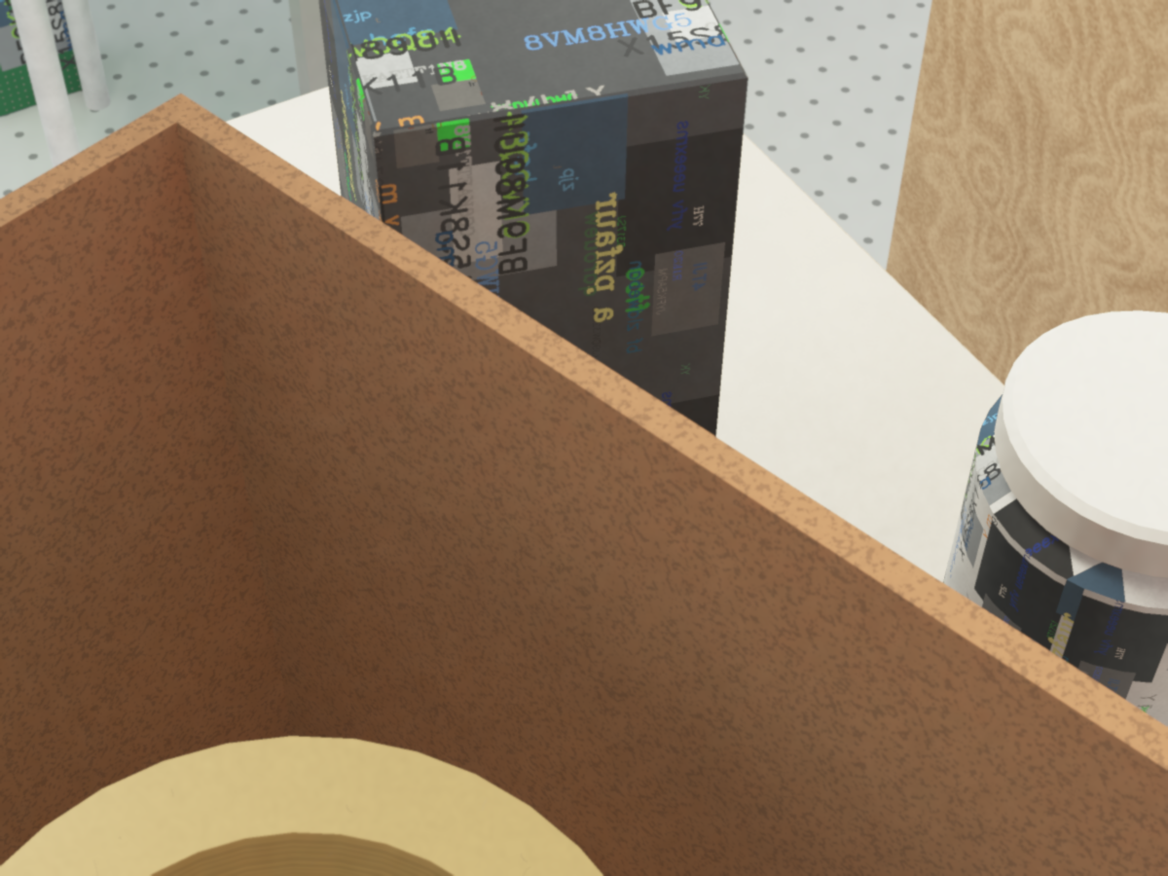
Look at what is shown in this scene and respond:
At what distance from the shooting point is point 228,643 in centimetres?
41.9

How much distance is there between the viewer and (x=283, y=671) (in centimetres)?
44.1

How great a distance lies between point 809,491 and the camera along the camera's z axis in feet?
1.834

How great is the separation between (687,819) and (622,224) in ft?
0.380

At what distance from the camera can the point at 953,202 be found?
0.901 m

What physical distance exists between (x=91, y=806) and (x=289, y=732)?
19.8cm

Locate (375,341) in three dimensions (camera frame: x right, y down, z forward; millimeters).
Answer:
(-35, -16, 318)

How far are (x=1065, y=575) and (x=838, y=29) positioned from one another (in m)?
1.964

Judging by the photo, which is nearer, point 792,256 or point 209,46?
point 792,256

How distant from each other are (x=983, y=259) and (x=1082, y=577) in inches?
19.52

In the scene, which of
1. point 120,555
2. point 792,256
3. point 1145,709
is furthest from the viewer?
point 792,256

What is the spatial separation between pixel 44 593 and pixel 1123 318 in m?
0.256

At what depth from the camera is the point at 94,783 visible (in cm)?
40.7

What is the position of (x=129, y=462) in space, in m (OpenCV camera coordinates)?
(-0.087, 0.005, 0.361)

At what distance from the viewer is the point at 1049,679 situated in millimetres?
247

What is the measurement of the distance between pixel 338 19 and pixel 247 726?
171 mm

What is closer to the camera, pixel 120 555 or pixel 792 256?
pixel 120 555

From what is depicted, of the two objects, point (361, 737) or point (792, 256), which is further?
point (792, 256)

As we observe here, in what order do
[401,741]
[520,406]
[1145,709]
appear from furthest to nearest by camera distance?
[1145,709]
[401,741]
[520,406]

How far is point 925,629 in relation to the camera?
10.09 inches

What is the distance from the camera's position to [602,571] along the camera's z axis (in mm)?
309

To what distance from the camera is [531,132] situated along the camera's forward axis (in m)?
0.349

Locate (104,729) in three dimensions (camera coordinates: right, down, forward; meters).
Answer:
(-0.101, 0.062, 0.400)
